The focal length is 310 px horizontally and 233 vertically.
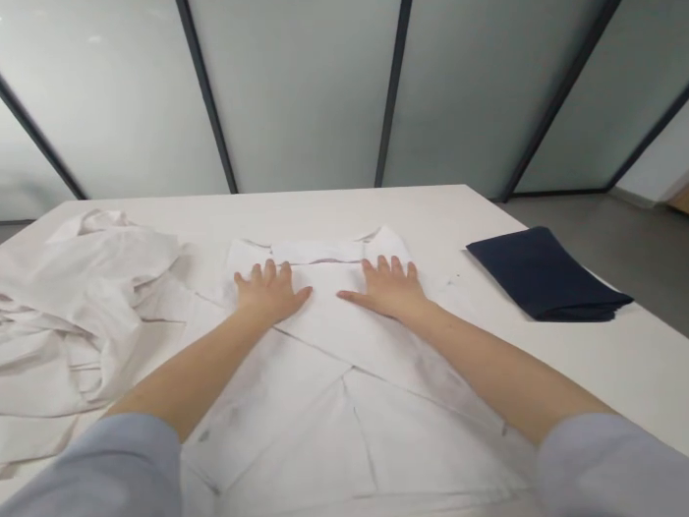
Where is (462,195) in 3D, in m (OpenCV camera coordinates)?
(0.328, -0.239, 0.886)

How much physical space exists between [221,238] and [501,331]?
56.6 cm

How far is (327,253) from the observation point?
2.062ft

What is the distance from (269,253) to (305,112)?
1526 millimetres

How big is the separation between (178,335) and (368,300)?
11.66 inches

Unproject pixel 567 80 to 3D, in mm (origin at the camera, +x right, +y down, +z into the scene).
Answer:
(1207, -1287, 1730)

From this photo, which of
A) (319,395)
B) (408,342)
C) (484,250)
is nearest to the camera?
(319,395)

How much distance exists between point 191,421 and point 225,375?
0.06 m

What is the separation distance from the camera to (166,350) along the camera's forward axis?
40.9 cm

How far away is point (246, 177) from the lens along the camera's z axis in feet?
6.58

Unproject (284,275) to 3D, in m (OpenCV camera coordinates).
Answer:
(-0.103, 0.037, 0.513)

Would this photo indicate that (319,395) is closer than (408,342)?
Yes

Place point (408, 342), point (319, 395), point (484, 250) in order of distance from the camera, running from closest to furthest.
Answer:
point (319, 395) → point (408, 342) → point (484, 250)

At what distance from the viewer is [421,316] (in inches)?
16.86

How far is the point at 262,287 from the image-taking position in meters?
0.47

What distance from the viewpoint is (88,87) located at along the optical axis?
1401 millimetres

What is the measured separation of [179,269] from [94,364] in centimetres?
25.1

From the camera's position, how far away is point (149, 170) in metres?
1.82

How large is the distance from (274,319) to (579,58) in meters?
2.30

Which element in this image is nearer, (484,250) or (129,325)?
(129,325)

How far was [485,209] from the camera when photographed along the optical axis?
823 millimetres

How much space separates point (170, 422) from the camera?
0.920ft
